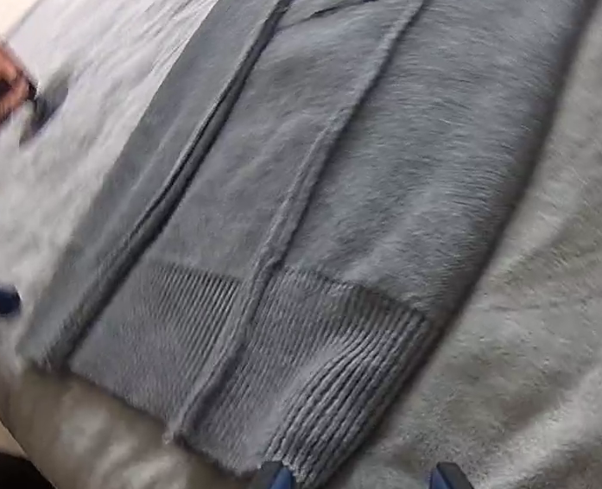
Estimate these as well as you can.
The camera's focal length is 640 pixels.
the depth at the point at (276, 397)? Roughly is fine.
196 mm

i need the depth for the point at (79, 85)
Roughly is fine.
624 mm

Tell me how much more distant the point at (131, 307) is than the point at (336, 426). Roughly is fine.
114 mm

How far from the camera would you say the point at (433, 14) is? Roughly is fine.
266 mm

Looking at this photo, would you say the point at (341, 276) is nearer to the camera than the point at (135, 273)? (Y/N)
Y

